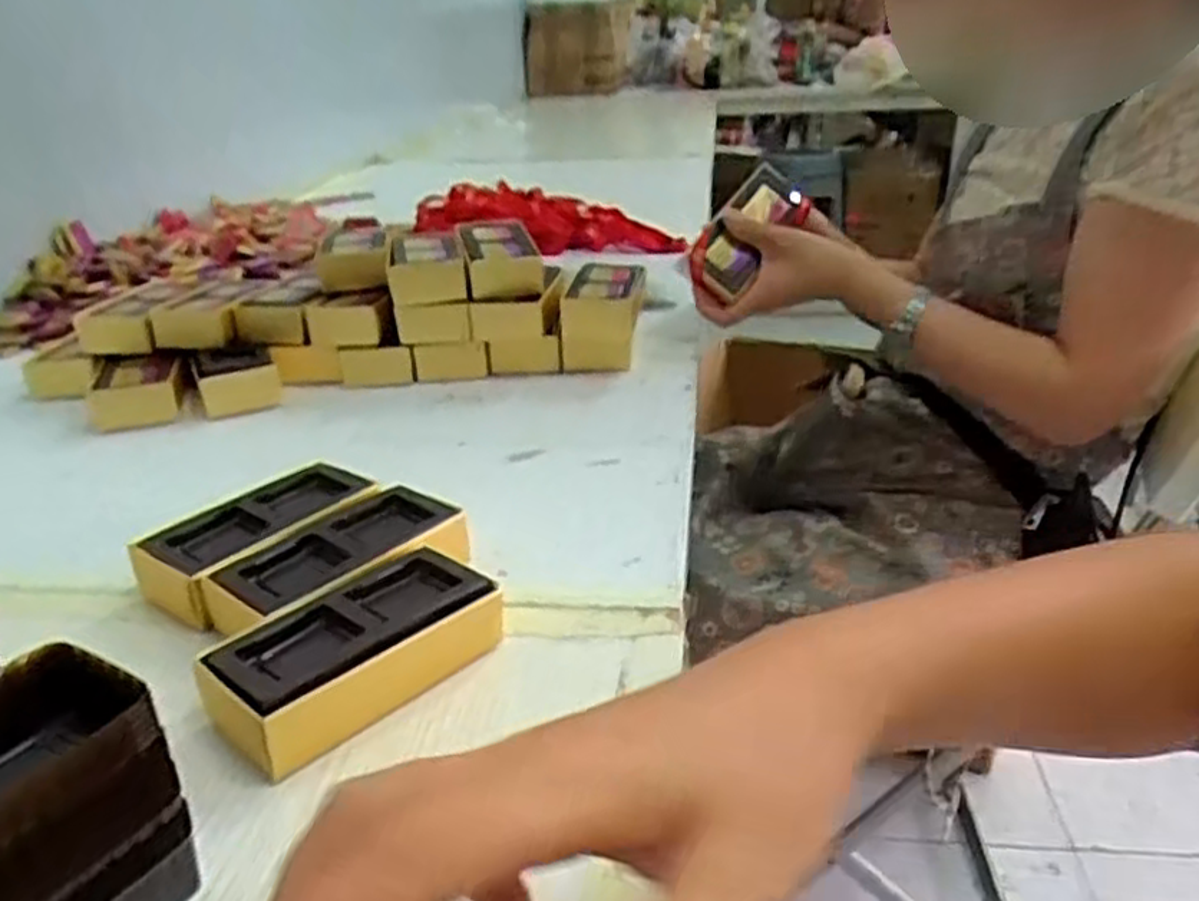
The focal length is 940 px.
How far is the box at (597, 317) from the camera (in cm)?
79.0
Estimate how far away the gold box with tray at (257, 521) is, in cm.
49.8
